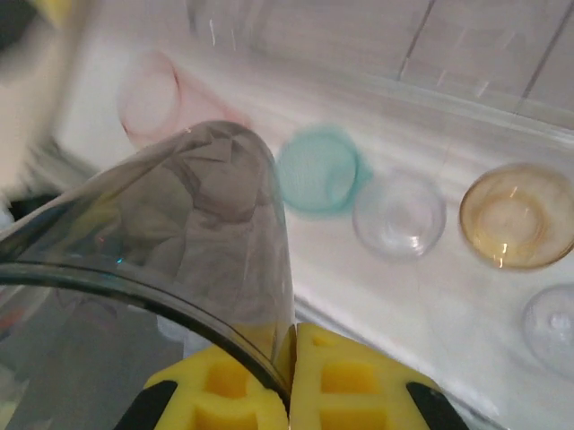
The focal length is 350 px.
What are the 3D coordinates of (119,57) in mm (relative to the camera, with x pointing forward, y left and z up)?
(596, 282, 269)

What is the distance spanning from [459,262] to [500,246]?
0.04 meters

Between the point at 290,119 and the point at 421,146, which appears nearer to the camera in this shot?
the point at 421,146

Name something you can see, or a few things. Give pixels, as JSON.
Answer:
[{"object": "grey cup", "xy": [179, 233]}]

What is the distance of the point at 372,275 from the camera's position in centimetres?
36.5

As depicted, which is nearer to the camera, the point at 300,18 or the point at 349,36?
the point at 349,36

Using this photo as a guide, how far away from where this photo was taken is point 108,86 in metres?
0.60

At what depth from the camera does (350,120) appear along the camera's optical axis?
0.39 metres

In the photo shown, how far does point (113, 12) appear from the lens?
61.4 cm

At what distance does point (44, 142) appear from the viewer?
28.34 inches

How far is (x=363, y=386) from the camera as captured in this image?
71 mm

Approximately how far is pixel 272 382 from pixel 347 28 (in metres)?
0.42

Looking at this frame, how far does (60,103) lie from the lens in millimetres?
714

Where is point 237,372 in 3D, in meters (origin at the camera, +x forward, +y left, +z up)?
(0.071, 0.010, -0.032)

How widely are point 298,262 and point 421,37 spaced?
10.70 inches

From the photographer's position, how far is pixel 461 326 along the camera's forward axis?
1.058ft

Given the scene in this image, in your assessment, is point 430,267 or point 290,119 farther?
point 290,119

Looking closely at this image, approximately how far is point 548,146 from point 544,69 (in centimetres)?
6.9
